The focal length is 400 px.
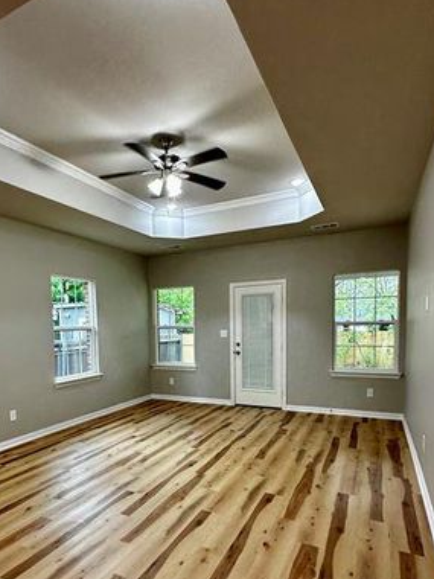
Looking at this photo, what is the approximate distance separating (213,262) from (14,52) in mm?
4452

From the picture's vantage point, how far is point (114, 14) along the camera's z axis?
225cm

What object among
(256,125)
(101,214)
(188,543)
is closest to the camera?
(188,543)

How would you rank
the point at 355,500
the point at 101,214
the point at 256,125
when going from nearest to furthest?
the point at 355,500 → the point at 256,125 → the point at 101,214

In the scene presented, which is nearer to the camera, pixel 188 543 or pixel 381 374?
pixel 188 543

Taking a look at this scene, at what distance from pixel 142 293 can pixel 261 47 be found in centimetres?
526

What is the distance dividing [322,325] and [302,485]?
120 inches

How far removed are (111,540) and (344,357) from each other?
433cm

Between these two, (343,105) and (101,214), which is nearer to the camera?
(343,105)

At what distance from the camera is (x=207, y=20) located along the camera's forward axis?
2348 millimetres

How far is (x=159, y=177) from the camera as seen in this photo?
436 centimetres

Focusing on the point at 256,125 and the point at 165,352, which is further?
the point at 165,352

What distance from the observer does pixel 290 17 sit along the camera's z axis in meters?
1.85

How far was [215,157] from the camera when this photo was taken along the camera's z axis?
3498mm

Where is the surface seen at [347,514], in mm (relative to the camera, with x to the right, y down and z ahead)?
(919, 1584, 2649)

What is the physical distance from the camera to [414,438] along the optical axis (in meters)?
3.88

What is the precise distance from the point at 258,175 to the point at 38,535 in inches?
160

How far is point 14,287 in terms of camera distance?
14.6ft

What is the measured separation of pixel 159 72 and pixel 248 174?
6.70 ft

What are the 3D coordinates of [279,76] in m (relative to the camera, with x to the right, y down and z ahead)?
(0.30, -1.06, 2.26)

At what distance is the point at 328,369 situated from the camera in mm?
5753

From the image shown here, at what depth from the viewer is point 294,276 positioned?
6.10 meters

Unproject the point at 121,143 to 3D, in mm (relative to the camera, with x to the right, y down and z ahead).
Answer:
(-873, -1261, 3723)
